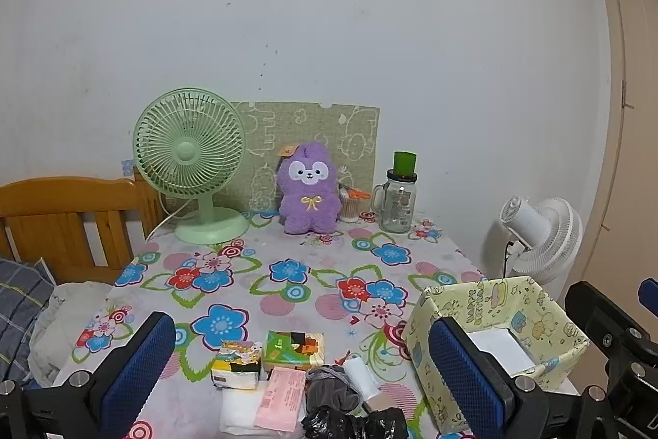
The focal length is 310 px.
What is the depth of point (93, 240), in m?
0.79
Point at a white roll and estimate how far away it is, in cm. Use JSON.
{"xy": [360, 379], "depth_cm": 31.3}
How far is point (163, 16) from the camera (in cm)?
57.2
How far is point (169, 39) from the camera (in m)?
0.60
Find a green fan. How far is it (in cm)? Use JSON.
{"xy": [192, 169], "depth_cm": 52.7}
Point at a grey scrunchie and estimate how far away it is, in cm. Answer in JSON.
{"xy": [330, 389], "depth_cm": 28.8}
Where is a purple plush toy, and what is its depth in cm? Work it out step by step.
Position in the image: (309, 189)
Edge pixels: (280, 190), (337, 186)
Apparent size = √((337 − 280)² + (190 − 186)²) = 57 px
Actual size ≈ 13.3 cm
Distance = focal length × actual size / apparent size = 310 × 13.3 / 57 = 72.3 cm
